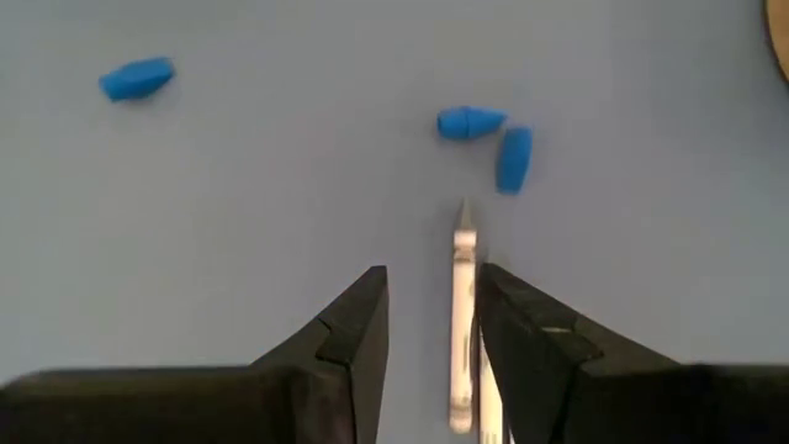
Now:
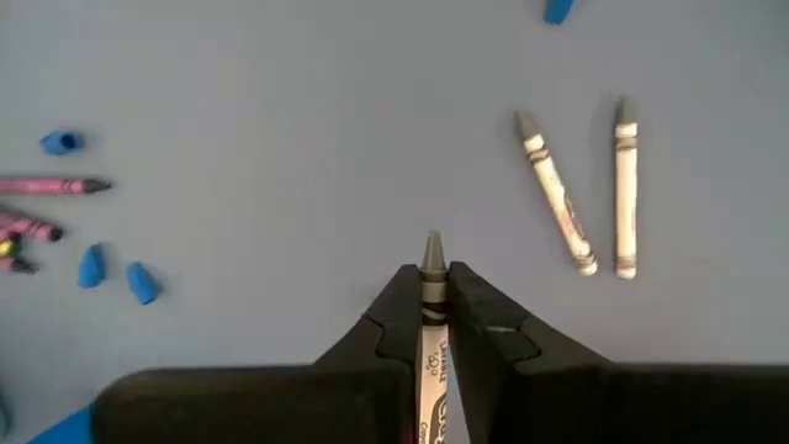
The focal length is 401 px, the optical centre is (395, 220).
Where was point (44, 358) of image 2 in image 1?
out of view
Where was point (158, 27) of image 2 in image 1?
[52, 237]
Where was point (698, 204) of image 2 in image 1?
hidden
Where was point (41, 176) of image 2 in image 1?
out of view
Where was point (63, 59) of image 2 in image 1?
out of view
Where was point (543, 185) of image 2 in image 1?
hidden
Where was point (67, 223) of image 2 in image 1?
out of view
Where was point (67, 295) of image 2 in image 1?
out of view
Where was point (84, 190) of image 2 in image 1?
out of view
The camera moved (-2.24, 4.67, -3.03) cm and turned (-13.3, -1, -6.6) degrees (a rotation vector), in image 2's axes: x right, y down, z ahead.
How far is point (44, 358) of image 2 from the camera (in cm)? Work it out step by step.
In image 1: out of view, so can't triangulate
Depth: about 25.7 cm
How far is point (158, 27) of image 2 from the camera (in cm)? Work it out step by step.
In image 1: (52, 237)
Lens distortion: small
Corrected for the turn = (52, 237) rotated by (13.3, 1, 6.6) degrees = (60, 103)
Parallax in x = 60 - 158 = -98 px
Pixels from centre = 60 - 395 = -335 px
Depth = (focal length * move right - pixels from centre * move ahead) / parallax = (401 * (-2.24) - (-335) * (-3.03)) / (-98) = (-898.24 - 1015.05) / (-98) = -1913.29 / (-98) = 19.5 cm
